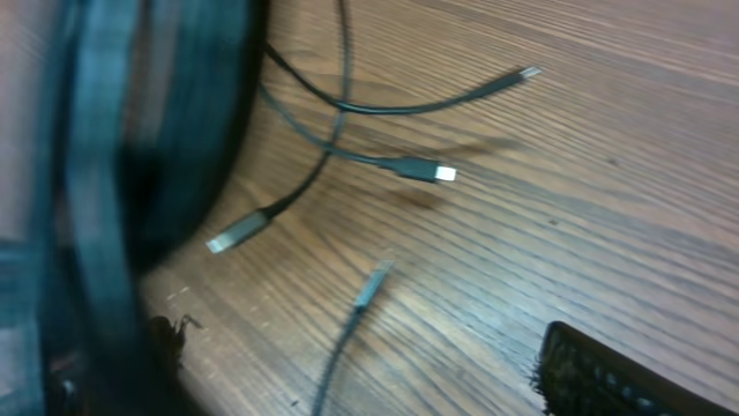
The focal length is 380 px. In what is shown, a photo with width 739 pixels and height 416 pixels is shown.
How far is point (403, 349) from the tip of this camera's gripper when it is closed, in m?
0.12

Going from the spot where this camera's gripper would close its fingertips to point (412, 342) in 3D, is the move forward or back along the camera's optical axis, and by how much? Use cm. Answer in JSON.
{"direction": "forward", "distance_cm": 11.3}

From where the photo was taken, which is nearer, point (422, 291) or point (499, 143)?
point (422, 291)

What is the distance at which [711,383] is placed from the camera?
0.574 ft

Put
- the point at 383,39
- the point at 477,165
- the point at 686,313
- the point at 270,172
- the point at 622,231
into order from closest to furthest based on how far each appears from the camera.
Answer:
the point at 686,313, the point at 622,231, the point at 477,165, the point at 270,172, the point at 383,39

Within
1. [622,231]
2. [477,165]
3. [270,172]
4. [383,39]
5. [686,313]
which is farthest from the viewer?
[383,39]

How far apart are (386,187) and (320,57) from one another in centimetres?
13.6

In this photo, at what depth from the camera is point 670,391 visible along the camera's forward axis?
0.205 feet

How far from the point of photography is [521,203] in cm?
22.7

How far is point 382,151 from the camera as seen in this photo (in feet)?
0.86

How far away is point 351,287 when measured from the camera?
0.744 feet

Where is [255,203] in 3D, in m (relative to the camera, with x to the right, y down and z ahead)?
(-0.078, -0.001, 0.264)

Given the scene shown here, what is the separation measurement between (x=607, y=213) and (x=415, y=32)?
0.19 meters

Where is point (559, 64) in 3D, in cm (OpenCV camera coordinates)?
(13.6, -10.0, 26.1)

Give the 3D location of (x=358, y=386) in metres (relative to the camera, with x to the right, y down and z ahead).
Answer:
(-0.004, 0.099, 0.204)

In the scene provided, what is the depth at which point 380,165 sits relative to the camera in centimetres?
25.3

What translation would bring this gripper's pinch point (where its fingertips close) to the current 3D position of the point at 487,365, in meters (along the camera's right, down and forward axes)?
(0.064, 0.049, 0.101)

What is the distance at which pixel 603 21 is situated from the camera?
0.882 ft

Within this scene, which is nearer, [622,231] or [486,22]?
[622,231]

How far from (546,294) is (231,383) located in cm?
18.7

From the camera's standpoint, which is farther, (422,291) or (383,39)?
(383,39)

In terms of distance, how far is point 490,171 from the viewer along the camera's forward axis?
0.784 feet

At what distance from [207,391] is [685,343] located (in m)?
0.26

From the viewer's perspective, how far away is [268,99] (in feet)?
0.99

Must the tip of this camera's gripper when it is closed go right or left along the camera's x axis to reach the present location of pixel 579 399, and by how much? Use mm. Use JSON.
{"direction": "right", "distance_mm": 47}

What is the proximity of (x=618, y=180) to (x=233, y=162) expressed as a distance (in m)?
0.26
